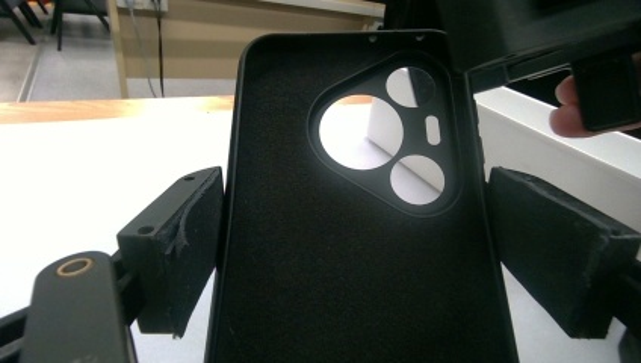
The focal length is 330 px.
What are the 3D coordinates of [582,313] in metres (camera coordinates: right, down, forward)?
(0.051, 0.026, 0.064)

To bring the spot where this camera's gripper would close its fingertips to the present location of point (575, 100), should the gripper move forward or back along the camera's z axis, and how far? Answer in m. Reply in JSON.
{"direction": "forward", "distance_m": 0.028}

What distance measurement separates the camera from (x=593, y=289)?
2.38 inches

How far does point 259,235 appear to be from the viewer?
8.5cm

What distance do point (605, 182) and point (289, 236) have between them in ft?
0.740

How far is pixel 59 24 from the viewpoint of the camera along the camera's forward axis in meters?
2.544

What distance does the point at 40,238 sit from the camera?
7.74 inches

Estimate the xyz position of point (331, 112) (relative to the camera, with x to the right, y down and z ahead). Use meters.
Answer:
(0.015, -0.095, 0.451)

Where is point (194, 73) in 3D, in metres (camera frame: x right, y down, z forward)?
(-0.557, -0.478, 1.440)

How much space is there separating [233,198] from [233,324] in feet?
0.103

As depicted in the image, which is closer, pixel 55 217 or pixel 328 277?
pixel 328 277

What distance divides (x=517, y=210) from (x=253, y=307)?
2.64 inches

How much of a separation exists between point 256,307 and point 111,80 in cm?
253.1

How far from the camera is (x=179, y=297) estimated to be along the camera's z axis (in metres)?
0.068

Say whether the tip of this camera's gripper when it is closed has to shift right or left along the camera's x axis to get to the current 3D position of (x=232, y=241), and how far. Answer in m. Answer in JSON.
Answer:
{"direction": "left", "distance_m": 0.033}

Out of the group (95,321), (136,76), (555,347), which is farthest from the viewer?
(136,76)

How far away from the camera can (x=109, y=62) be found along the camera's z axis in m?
2.366

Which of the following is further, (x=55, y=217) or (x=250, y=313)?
(x=55, y=217)

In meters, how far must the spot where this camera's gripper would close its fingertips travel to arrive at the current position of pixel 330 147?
0.256

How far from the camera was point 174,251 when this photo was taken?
2.53 inches

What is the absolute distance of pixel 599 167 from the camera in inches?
8.14

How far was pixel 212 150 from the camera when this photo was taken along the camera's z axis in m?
0.317

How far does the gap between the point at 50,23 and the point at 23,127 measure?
3.138m

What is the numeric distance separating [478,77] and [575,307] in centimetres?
10.4

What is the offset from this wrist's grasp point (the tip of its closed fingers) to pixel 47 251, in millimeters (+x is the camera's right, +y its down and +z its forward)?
(-169, 39, 78)

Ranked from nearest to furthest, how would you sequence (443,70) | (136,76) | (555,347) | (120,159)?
(443,70) → (555,347) → (120,159) → (136,76)
